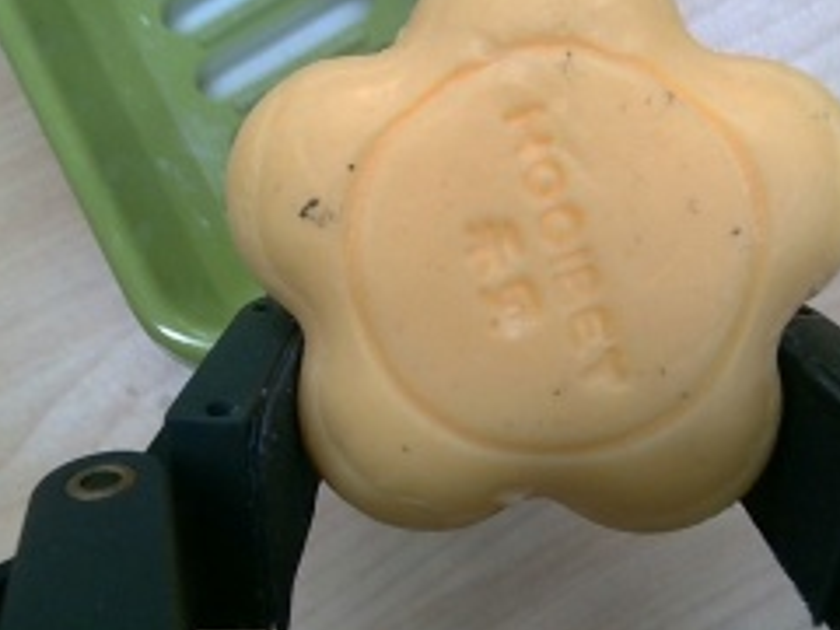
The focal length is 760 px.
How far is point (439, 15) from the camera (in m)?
0.07
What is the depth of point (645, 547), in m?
0.16
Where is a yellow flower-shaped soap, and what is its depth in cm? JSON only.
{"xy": [544, 194], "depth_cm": 6.4}
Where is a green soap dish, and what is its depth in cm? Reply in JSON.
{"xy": [159, 12], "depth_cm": 16.2}
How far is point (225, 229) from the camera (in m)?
0.15
